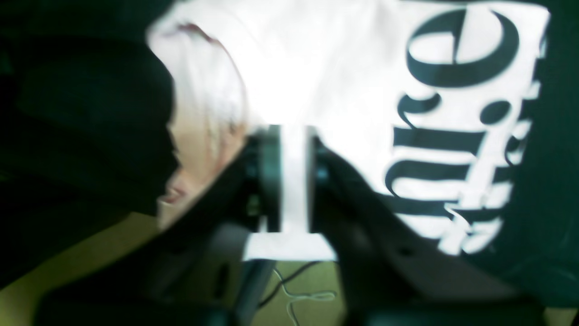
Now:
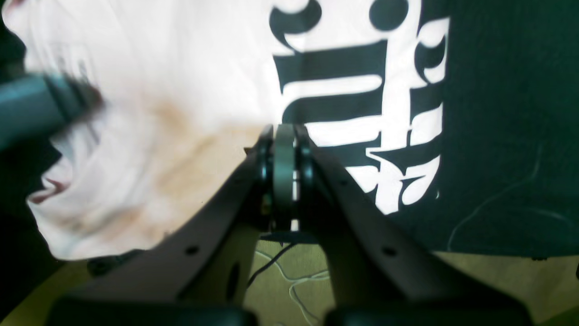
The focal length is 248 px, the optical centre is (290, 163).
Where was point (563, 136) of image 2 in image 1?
out of view
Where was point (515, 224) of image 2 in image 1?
[550, 285]
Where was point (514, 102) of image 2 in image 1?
[566, 182]
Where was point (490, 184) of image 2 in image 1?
[534, 247]
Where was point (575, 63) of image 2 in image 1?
out of view
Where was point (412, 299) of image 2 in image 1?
on the gripper
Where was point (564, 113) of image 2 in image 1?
out of view
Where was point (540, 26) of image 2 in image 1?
out of view
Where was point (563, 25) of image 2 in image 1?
out of view
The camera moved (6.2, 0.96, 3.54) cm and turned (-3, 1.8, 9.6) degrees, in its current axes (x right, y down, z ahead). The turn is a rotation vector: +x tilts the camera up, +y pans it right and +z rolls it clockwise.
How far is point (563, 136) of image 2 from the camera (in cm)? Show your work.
In image 1: out of view, so can't triangulate
Depth by eye ≈ 16.6 cm
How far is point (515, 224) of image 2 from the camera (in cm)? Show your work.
In image 1: (550, 285)
Lens distortion: too large to triangulate
Depth by eye ≈ 18.8 cm
